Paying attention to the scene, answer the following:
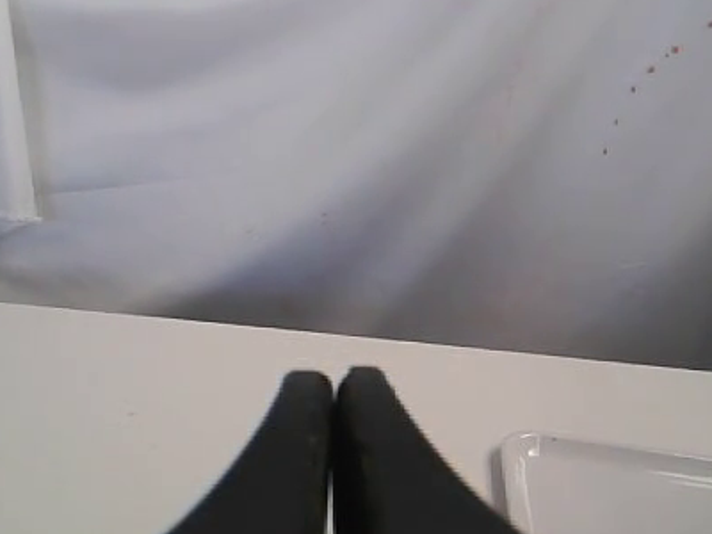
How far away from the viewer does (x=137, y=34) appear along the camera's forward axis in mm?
854

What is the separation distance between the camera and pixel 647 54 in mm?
918

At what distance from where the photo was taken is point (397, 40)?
0.877m

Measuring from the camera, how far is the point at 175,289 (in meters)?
0.982

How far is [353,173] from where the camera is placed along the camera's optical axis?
36.63 inches

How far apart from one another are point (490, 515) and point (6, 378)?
0.631 metres

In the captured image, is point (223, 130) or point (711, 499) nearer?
point (711, 499)

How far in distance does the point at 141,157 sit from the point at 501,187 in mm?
391

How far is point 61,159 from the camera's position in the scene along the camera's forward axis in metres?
0.915

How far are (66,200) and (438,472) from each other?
2.979ft

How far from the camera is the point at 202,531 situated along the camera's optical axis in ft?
0.250

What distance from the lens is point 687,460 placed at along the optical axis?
25.83 inches

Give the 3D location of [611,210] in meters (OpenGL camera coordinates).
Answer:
(0.284, 0.063, -0.984)

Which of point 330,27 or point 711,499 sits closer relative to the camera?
point 711,499

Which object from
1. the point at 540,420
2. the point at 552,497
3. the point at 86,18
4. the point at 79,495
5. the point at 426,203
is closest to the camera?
the point at 79,495

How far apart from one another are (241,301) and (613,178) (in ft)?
1.428

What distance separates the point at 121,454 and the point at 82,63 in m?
0.455

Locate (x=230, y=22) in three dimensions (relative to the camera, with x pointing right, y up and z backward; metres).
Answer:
(-0.124, 0.242, -0.855)

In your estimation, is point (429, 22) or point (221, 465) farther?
point (429, 22)

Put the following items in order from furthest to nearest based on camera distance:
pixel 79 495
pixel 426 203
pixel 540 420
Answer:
pixel 426 203 → pixel 540 420 → pixel 79 495

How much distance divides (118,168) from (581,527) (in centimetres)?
59.1

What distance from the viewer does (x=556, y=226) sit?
99.0cm

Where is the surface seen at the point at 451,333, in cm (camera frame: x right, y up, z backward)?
(11.2, -7.8, -104.0)
